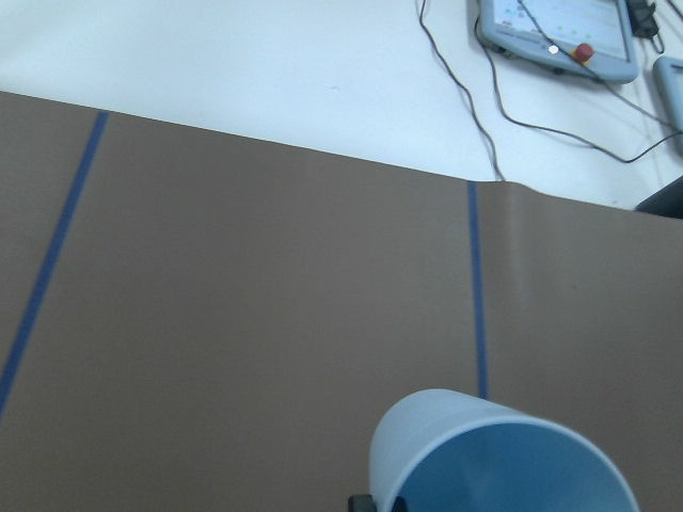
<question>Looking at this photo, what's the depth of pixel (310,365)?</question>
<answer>453 mm</answer>
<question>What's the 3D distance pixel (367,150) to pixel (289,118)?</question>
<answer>119 mm</answer>
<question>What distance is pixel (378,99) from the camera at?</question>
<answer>762 mm</answer>
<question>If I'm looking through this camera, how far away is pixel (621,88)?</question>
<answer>961 mm</answer>
